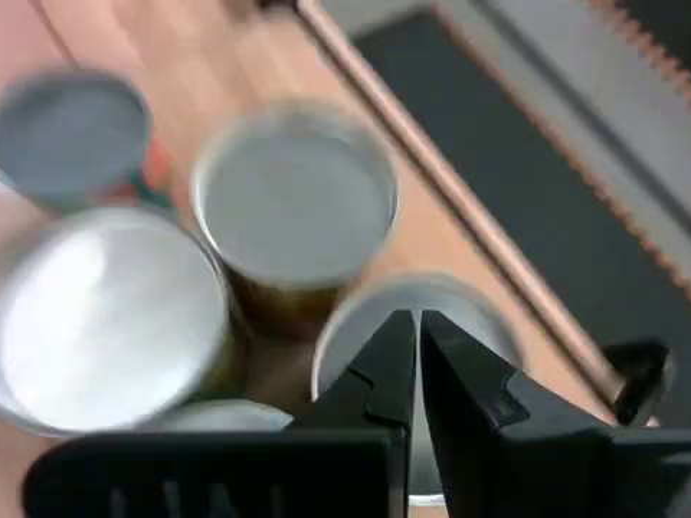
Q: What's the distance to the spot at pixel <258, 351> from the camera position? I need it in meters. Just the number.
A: 0.24
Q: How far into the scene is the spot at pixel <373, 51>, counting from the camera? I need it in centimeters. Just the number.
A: 145
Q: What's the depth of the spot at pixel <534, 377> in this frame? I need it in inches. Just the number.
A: 9
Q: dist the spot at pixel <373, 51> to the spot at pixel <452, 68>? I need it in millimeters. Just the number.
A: 252
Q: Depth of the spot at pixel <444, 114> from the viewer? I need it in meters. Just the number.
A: 1.39
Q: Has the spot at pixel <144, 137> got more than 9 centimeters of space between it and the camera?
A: Yes.
